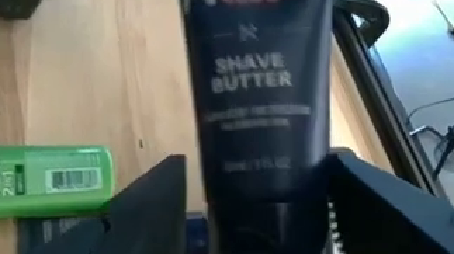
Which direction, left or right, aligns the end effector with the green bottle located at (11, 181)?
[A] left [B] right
A
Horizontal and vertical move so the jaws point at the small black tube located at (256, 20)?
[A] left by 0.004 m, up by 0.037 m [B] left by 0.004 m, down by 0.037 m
A
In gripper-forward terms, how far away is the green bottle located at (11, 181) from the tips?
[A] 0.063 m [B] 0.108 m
B
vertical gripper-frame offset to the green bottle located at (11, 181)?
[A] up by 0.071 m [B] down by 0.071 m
B
